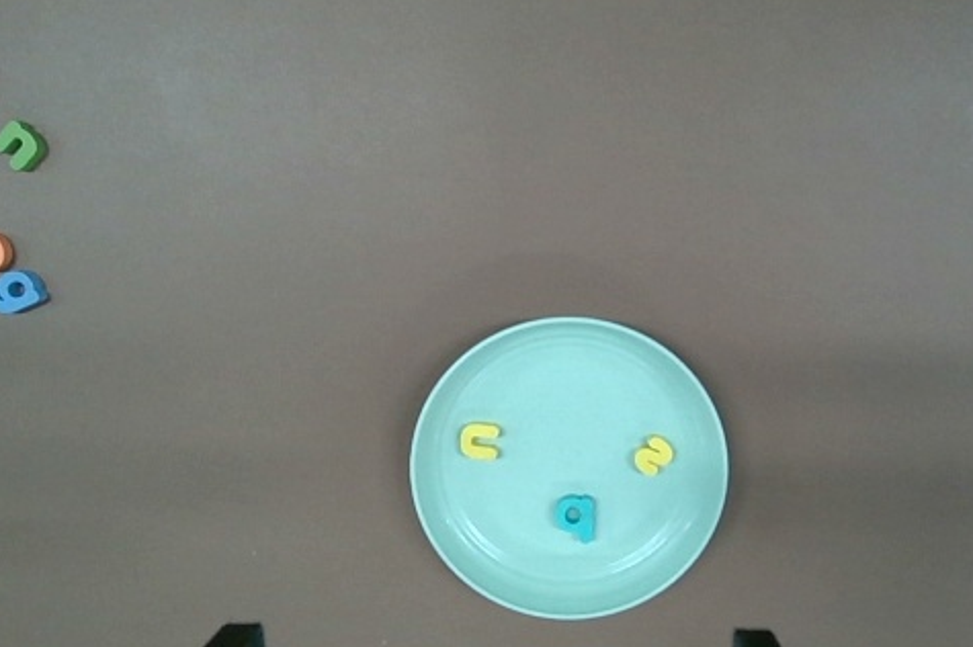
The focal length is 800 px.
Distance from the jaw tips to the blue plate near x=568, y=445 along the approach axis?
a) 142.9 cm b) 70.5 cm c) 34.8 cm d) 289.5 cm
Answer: c
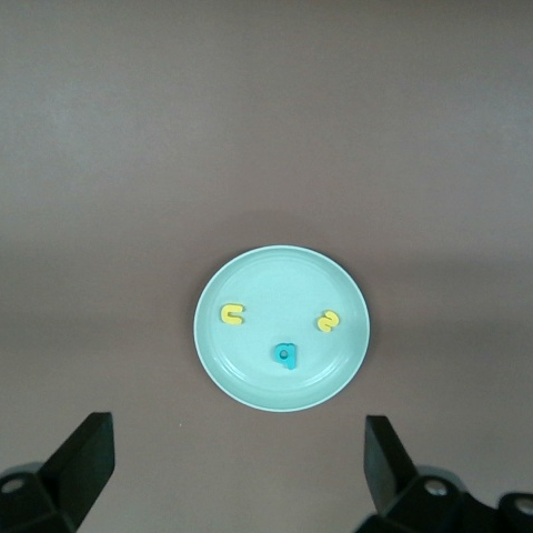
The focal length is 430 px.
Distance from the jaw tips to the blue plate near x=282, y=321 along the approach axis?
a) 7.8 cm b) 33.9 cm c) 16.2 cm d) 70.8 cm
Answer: b
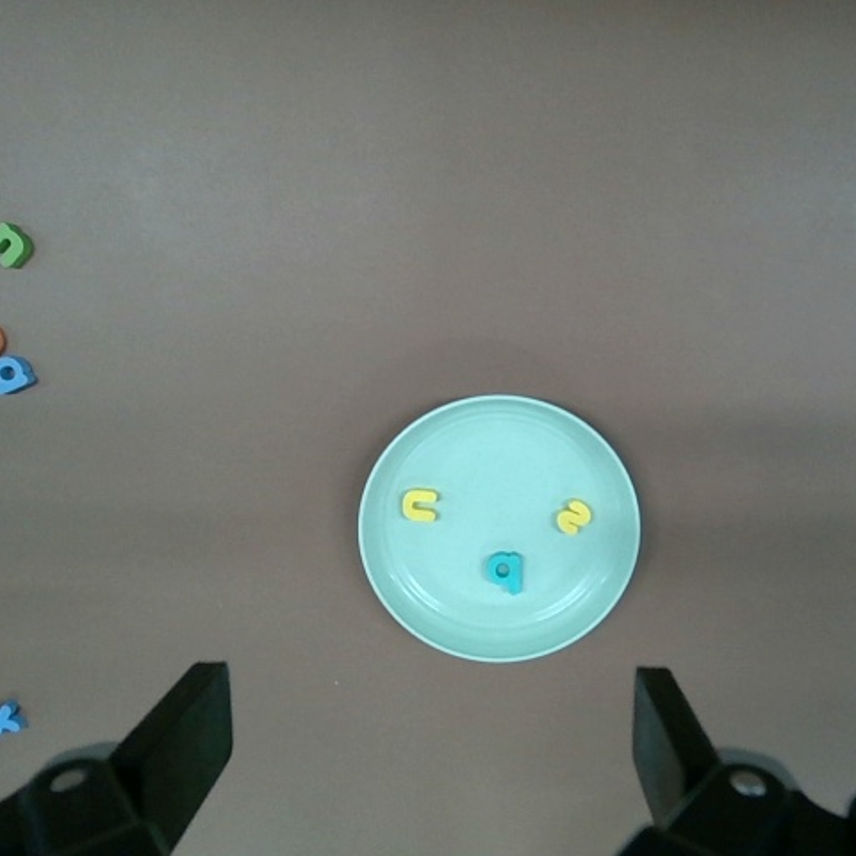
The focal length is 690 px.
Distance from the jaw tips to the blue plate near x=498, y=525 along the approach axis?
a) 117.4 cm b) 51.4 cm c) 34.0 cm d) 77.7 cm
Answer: c
